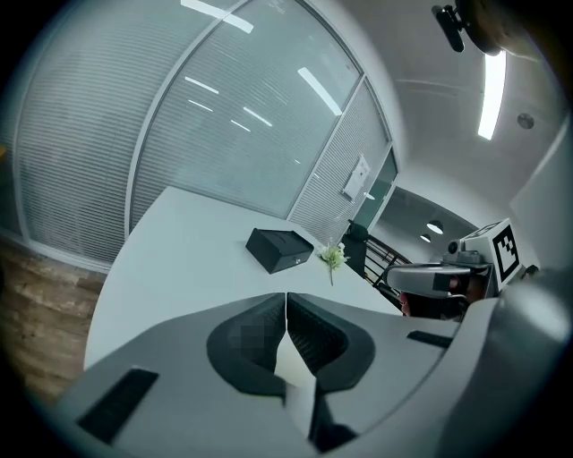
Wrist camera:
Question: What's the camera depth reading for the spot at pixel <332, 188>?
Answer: About 141 cm

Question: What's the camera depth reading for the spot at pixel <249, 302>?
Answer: About 8 cm

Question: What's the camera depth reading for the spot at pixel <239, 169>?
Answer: About 81 cm

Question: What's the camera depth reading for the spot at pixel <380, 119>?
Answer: About 135 cm

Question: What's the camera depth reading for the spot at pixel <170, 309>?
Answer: About 17 cm

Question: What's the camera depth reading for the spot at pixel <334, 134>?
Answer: About 106 cm

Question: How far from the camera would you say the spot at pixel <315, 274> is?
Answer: About 54 cm

